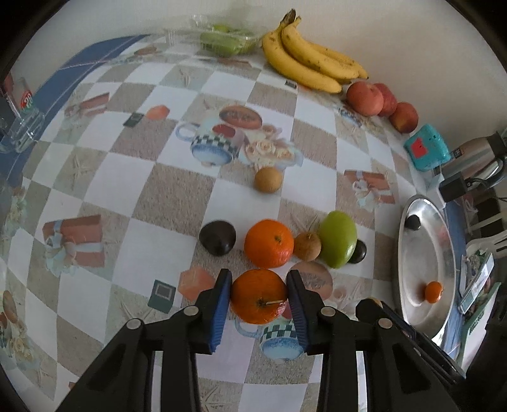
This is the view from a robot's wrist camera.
Suppose the dark fruit at <217, 236> leans over sideways onto the green mango at <336, 230>. Which side of the dark fruit at <217, 236> should be propped, right or left, camera's view? Right
After rotating the image a quarter turn to the right, would the small brown fruit at <307, 243> sit above or below the dark fruit at <217, 236>? Below
